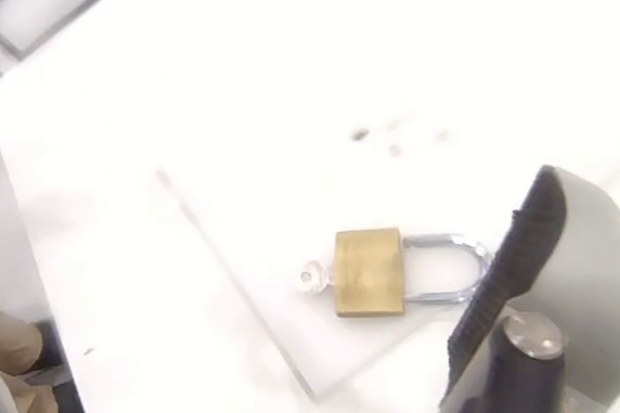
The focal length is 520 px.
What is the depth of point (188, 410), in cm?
28.0
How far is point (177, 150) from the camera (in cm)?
37.2
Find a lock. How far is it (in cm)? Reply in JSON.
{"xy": [369, 259], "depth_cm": 27.2}
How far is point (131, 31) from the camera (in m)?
0.46
